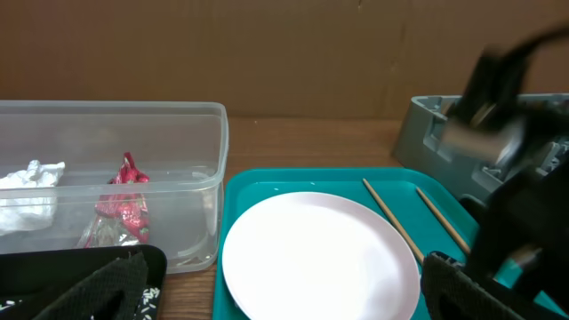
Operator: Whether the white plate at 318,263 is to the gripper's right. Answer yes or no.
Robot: yes
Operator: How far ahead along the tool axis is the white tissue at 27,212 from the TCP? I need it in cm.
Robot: Estimated 10.6 cm.
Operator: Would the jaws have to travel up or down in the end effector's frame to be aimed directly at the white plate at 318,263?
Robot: Shift down.
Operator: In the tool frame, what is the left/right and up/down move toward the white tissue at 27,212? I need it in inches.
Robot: It's 7.7 in left and 2.3 in down.
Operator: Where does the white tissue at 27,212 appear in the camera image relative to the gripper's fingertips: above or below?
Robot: In the camera image, the white tissue at 27,212 is above the gripper's fingertips.
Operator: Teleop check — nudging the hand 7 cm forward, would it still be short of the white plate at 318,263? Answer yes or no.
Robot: yes
